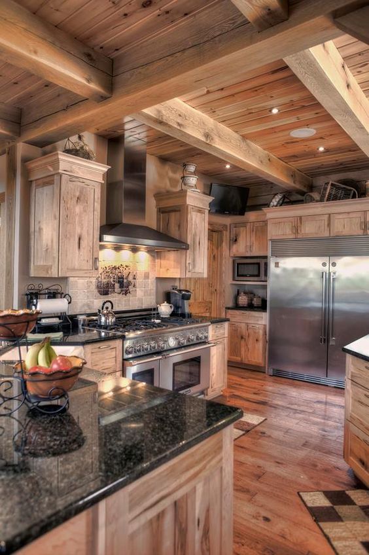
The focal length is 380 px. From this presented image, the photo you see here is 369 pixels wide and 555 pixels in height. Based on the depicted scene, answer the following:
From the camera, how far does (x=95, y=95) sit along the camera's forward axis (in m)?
2.50

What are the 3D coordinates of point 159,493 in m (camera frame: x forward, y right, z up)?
(1.11, -0.07, -0.64)

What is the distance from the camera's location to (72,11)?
198 centimetres

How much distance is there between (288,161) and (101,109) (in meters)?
2.84

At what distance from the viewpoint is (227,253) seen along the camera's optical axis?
238 inches

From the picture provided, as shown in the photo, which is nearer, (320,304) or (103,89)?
(103,89)

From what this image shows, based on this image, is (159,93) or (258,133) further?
(258,133)

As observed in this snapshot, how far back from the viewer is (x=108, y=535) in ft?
3.13

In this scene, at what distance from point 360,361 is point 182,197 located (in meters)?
2.59

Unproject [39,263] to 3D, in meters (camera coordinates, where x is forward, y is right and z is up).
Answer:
(3.13, -1.20, 0.12)

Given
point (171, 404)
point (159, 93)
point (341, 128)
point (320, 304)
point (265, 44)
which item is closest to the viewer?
point (171, 404)

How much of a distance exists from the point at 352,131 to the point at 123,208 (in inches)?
86.7

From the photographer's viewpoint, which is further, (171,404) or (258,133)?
(258,133)

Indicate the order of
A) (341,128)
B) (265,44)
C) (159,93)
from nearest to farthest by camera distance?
(265,44) → (159,93) → (341,128)

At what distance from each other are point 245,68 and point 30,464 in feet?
6.99

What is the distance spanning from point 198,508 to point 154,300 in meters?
3.30

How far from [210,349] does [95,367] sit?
4.96 feet

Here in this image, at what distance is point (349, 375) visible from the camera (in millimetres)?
2646

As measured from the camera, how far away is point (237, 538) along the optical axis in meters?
2.01

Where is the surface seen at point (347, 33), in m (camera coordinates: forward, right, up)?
(1.71, 0.74, 1.11)

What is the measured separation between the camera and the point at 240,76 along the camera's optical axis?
2305mm

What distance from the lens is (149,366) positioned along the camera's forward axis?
3299 millimetres

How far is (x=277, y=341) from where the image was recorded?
5.21m
